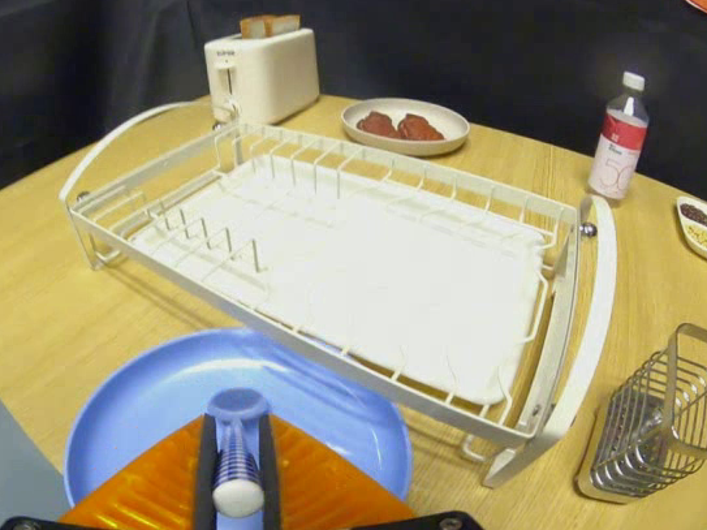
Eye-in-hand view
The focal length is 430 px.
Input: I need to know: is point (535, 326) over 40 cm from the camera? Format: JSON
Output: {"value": false}
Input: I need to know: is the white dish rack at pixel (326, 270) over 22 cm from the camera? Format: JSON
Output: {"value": true}
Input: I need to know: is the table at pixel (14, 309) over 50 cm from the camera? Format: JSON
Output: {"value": false}
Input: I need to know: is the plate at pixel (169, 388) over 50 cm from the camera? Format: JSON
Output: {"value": false}
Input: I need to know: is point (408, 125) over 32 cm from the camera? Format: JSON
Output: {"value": true}
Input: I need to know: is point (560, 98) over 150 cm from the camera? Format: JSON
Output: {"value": false}
